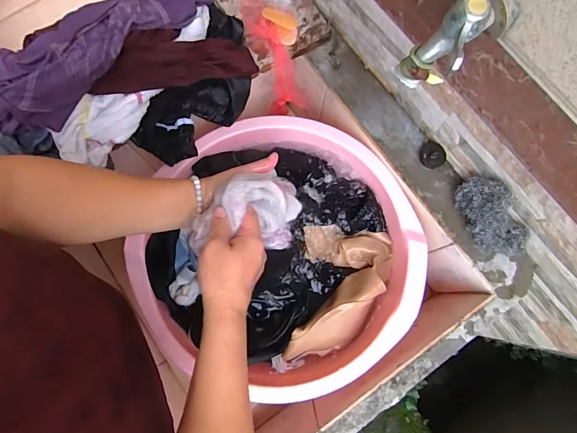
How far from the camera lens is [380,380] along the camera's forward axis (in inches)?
19.24

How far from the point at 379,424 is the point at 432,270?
94.9 cm

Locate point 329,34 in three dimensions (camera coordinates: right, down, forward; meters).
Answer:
(0.064, -0.282, 0.585)

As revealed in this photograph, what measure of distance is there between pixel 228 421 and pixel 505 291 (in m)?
0.404

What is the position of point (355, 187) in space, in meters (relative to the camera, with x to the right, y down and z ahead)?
(0.106, -0.046, 0.591)

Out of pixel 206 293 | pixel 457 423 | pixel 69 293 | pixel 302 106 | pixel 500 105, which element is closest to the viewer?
pixel 69 293

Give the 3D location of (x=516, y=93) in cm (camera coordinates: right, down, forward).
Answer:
(23.0, -12.4, 38.1)

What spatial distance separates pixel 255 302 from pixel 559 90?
43.1 cm

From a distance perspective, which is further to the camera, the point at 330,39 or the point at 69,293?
the point at 330,39

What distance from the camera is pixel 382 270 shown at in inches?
22.35

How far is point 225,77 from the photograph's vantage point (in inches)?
20.15

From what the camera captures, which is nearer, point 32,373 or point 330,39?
point 32,373

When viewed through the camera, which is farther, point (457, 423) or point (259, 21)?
point (457, 423)

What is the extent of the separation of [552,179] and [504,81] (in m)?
0.121

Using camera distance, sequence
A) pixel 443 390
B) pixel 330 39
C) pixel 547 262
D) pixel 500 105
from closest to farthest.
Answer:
pixel 500 105 → pixel 547 262 → pixel 330 39 → pixel 443 390

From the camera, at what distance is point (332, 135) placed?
0.572 meters

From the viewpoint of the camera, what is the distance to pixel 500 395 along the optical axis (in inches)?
51.60

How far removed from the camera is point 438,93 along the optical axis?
1.587 ft

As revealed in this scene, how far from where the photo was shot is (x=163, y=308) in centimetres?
51.5

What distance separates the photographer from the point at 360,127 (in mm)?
566

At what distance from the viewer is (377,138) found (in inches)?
22.09

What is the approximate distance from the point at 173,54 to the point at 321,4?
27.0 cm

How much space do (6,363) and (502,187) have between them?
1.708 feet
